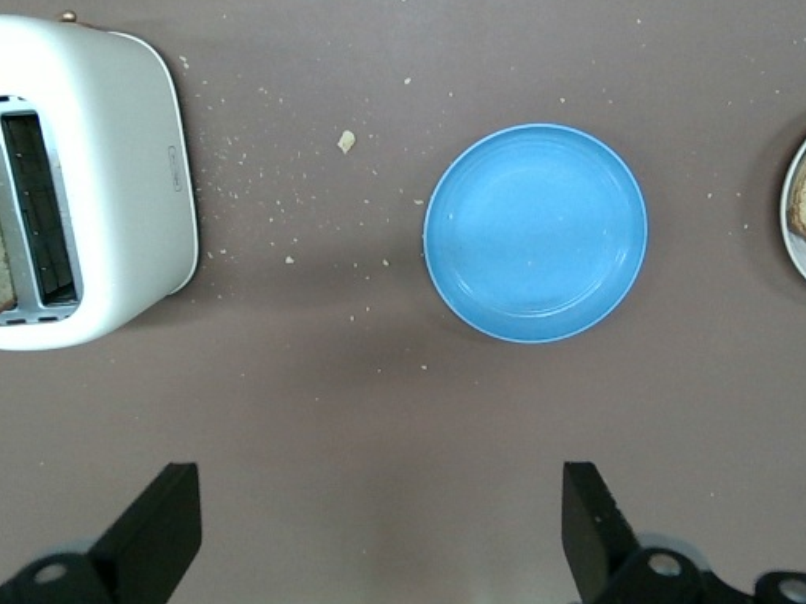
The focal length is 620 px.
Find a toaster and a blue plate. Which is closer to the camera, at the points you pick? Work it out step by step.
Toaster: pixel (70, 102), depth ~ 38.7 cm
Blue plate: pixel (535, 221), depth ~ 56.1 cm
Compare the depths: 38.7 < 56.1
Closer: toaster
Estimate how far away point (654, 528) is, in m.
0.633
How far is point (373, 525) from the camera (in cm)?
63.0
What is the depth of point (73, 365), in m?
0.592
